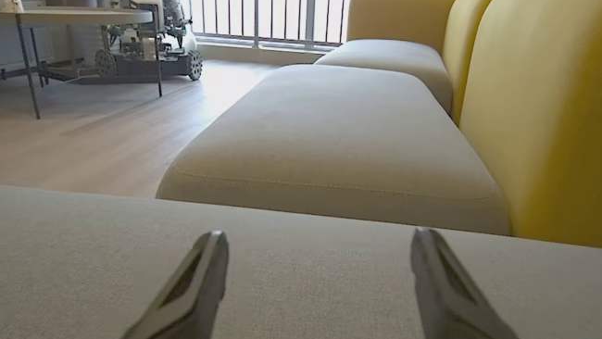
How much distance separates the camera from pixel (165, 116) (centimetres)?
215
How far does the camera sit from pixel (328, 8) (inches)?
138
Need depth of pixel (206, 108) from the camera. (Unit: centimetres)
227
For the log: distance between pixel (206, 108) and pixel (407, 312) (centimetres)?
206
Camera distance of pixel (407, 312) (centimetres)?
33
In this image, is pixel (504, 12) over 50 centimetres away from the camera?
Yes
